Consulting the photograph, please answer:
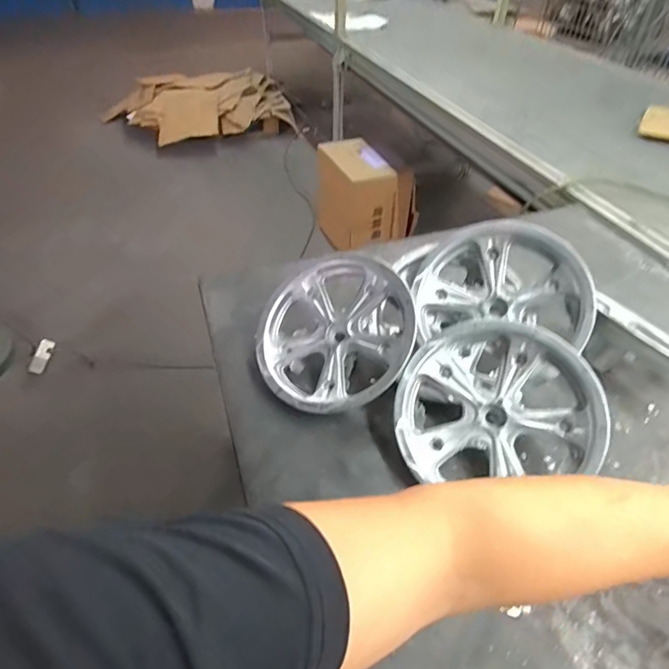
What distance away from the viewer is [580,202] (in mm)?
942

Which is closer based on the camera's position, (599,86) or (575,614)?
(575,614)

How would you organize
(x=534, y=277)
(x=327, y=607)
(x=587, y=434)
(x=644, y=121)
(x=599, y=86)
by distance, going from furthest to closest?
1. (x=599, y=86)
2. (x=644, y=121)
3. (x=534, y=277)
4. (x=587, y=434)
5. (x=327, y=607)

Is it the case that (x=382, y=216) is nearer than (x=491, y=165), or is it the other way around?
(x=491, y=165)

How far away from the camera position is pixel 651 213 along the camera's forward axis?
891mm

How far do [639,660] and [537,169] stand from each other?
974 millimetres

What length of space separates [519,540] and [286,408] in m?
0.362

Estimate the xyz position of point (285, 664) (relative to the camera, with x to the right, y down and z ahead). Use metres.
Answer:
(-0.021, 0.144, 0.196)

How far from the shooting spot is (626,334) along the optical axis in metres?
0.595

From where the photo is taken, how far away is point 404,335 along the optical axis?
54.7cm

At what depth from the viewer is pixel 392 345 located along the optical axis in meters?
0.556

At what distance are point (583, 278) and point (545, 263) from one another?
4.9 cm

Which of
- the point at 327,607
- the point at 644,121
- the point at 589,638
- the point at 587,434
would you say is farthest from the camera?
the point at 644,121

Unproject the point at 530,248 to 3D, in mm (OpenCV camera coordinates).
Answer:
(252, -110, 574)

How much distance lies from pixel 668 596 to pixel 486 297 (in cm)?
36.0

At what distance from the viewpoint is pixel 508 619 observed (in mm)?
411

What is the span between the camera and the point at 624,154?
4.048 ft

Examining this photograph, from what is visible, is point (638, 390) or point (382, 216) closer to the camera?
point (638, 390)

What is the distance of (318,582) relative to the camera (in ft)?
0.681

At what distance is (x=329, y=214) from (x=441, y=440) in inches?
56.48

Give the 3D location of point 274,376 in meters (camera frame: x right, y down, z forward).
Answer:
(-0.078, 0.054, 0.582)

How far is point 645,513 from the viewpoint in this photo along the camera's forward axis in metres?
0.277

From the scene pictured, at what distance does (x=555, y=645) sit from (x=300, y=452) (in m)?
0.308
